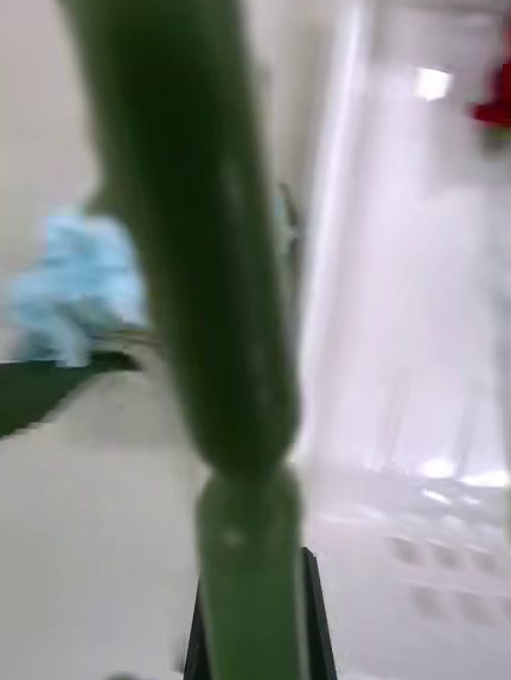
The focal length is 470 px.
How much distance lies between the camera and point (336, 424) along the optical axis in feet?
0.976

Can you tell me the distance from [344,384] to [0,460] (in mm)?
239

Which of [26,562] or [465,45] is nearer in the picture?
[465,45]

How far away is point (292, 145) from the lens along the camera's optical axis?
0.278m

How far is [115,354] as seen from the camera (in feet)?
0.903

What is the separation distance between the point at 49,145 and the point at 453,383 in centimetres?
29.3

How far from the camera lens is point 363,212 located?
0.278 m

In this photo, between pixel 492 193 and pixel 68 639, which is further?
pixel 68 639

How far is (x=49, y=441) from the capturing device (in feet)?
1.034

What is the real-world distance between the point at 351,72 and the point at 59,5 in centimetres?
17.8

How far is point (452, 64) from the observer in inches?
10.22

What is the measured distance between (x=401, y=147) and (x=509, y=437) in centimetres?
19.4

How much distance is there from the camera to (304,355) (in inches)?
11.53

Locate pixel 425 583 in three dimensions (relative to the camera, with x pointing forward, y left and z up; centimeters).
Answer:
(32.4, -11.7, -16.9)

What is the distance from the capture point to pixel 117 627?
0.338 meters

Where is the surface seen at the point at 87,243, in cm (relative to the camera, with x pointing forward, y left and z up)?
(24.4, 8.9, 5.1)
